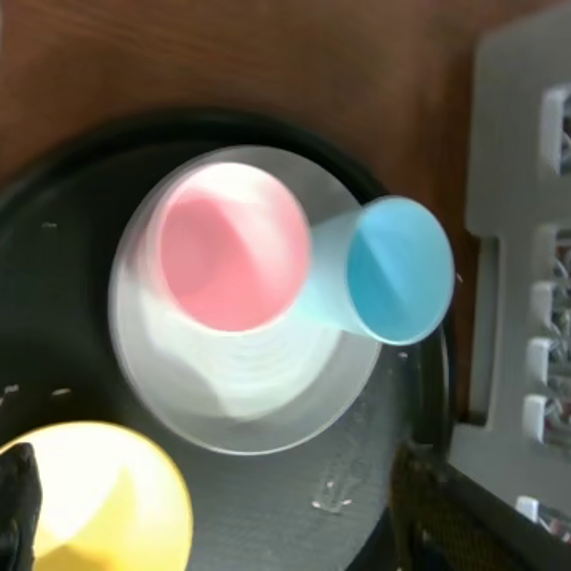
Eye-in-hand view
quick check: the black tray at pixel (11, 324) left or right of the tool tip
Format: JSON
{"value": "left"}
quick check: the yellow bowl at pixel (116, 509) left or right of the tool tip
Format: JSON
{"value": "left"}
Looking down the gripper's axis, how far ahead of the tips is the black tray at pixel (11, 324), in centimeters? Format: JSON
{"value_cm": 16.8}
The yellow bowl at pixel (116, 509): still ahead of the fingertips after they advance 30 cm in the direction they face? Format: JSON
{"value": false}
